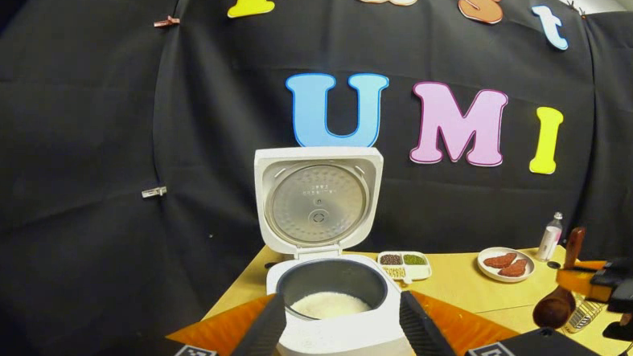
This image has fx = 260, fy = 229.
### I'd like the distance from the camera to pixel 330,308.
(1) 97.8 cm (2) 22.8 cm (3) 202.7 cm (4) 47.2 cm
(4)

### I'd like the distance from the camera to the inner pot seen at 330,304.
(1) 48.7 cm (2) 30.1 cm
(1)

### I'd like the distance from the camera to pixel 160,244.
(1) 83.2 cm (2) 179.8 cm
(1)

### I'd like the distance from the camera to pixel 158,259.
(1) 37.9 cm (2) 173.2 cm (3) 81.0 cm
(3)

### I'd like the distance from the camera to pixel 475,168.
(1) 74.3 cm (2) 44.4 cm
(1)

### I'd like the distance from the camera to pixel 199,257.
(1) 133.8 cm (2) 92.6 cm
(2)

